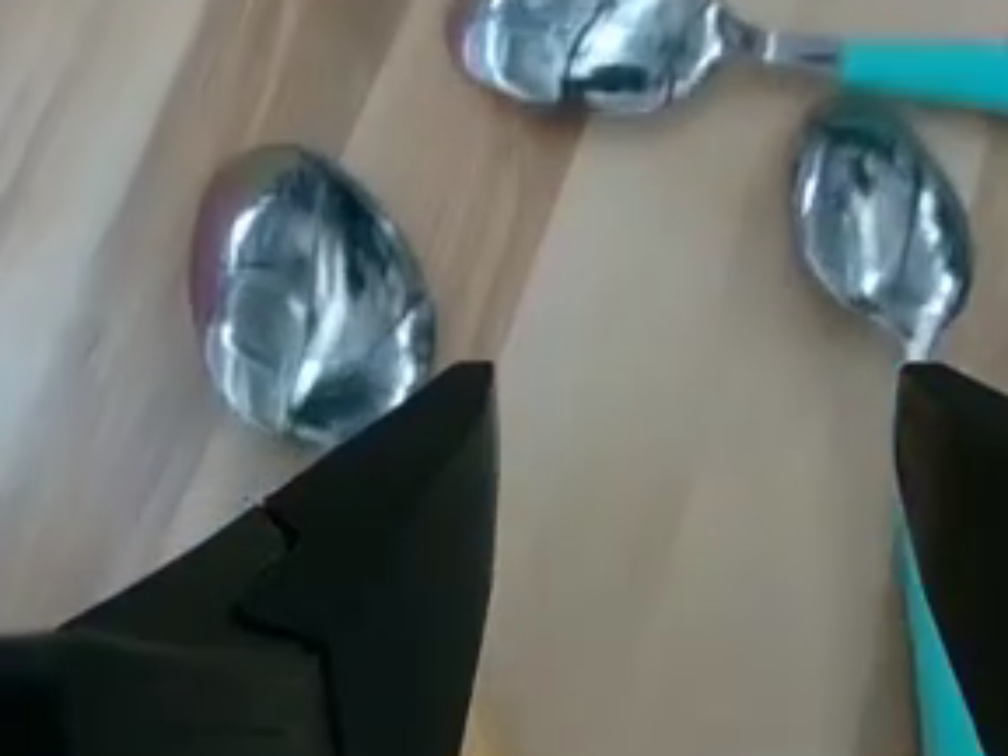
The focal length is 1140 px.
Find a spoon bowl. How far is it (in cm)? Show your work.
Pixel: (309, 288)
Edges: (203, 360), (395, 226)
Span in pixels = √((395 - 203)² + (360 - 226)²) = 234 px
Real span ≈ 4.3 cm
Distance = focal length × real span / span in pixels = 1140 × 4.3 / 234 = 20.9 cm
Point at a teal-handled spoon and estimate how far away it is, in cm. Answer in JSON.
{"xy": [883, 225], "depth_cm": 23.8}
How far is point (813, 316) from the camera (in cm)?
23.6
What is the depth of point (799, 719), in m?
0.212
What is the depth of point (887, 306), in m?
0.235
